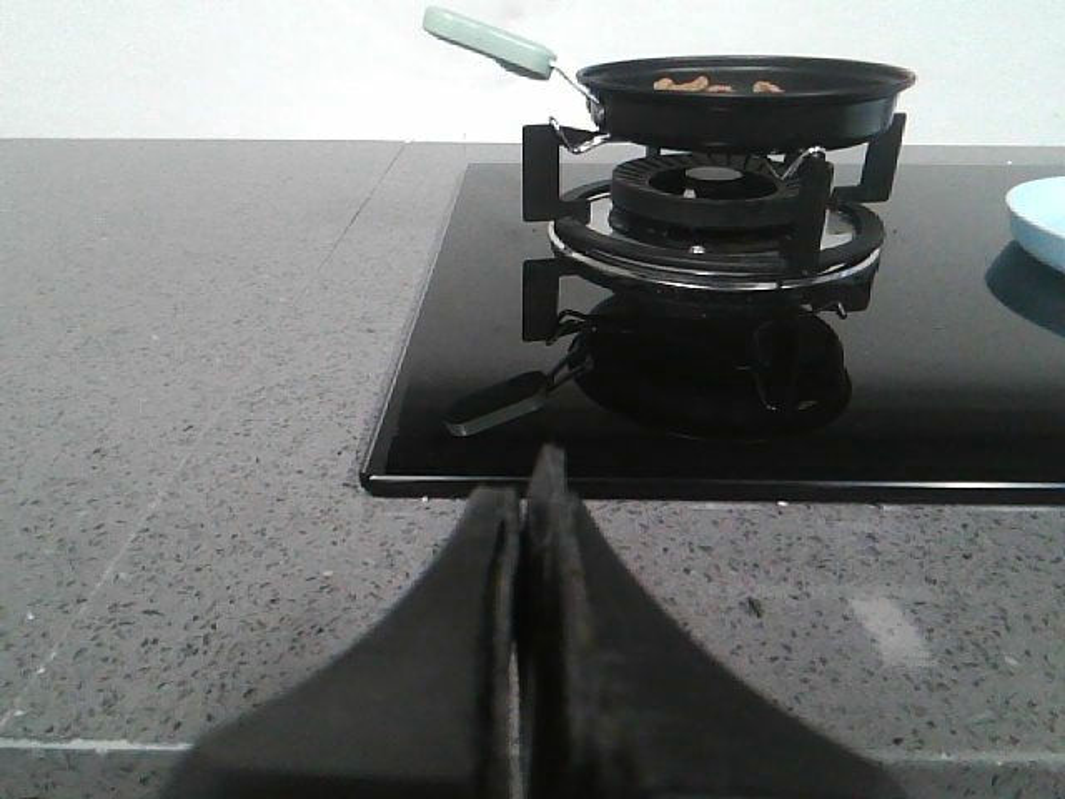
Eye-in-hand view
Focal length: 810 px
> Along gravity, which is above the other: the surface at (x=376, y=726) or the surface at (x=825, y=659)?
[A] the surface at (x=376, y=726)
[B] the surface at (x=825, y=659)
[A] the surface at (x=376, y=726)
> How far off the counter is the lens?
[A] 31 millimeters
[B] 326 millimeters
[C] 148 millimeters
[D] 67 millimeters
[C] 148 millimeters
